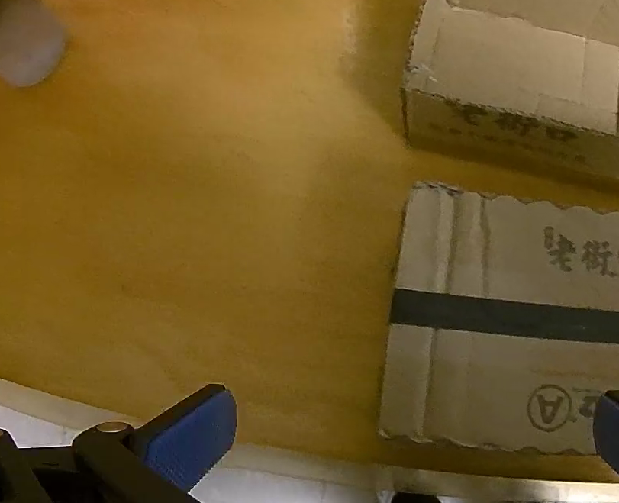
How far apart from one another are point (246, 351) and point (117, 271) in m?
0.113

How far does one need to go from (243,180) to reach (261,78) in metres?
0.082

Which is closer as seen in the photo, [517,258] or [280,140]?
[517,258]

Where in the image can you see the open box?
[571, 84]

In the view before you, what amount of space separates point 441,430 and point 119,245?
262mm

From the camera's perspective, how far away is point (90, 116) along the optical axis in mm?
431

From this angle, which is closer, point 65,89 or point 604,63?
point 604,63

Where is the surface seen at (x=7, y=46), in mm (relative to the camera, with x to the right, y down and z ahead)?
(-257, -165, 401)

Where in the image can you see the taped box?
(578, 328)

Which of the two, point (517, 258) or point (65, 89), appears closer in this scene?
point (517, 258)

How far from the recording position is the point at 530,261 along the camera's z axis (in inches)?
10.45

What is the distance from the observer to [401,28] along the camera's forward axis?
40.6 centimetres

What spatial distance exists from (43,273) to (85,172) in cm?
8.3

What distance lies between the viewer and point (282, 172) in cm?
39.1

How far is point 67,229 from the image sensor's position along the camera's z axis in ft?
1.341

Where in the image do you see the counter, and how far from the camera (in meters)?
(151, 175), 0.407 meters

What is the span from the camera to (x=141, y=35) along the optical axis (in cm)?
44.3

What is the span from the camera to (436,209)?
0.279 meters

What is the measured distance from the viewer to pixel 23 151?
17.14 inches

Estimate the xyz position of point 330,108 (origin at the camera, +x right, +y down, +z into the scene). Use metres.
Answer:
(0.013, -0.101, 0.397)
